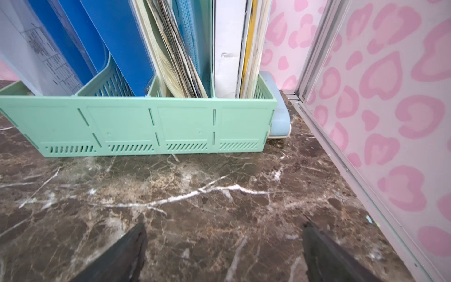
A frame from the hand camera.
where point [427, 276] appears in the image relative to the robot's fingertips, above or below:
Below.
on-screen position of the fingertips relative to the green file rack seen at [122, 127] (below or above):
Below.
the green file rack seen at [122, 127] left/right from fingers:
14 centimetres to the left.
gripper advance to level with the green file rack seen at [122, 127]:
13 centimetres.
